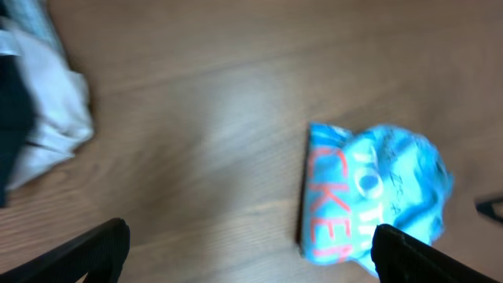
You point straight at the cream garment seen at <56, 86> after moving 20.5 centimetres to the left and 0.8 centimetres up.
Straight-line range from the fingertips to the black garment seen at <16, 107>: 28.9 centimetres.
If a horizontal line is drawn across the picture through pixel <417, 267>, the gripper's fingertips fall above it.
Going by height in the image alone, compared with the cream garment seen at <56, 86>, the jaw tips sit lower.
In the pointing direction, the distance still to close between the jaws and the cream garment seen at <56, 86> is 19.3 centimetres.
